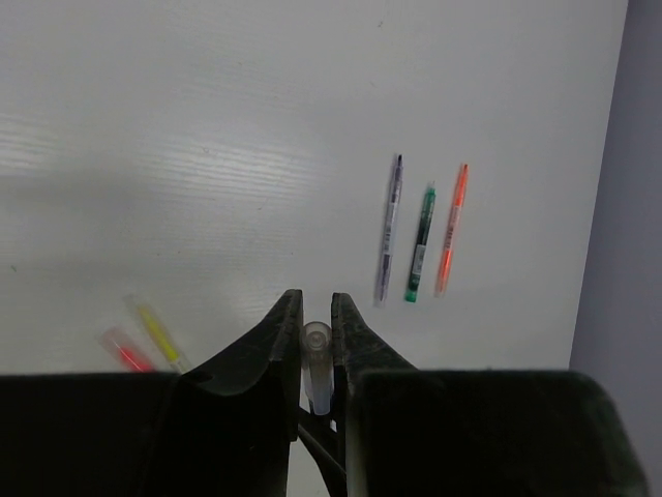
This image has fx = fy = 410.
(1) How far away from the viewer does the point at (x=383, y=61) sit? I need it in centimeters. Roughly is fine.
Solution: 35
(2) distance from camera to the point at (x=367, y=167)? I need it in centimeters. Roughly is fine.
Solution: 36
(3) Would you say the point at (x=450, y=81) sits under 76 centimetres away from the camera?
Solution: Yes
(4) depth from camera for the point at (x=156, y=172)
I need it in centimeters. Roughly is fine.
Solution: 26
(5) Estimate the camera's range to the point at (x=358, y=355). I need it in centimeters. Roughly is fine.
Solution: 9
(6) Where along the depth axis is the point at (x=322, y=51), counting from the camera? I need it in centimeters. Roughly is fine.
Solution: 31
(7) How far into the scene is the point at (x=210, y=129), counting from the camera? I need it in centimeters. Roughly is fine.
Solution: 27
